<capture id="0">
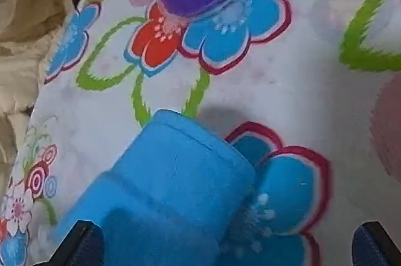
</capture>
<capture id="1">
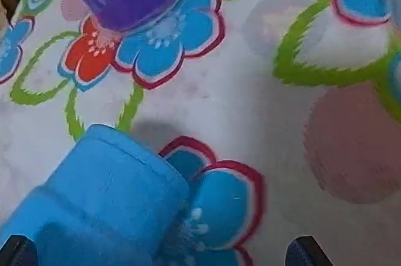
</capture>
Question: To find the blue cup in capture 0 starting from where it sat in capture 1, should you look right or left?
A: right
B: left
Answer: A: right

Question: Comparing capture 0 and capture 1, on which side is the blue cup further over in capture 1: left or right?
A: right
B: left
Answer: B: left

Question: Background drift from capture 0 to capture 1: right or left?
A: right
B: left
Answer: B: left

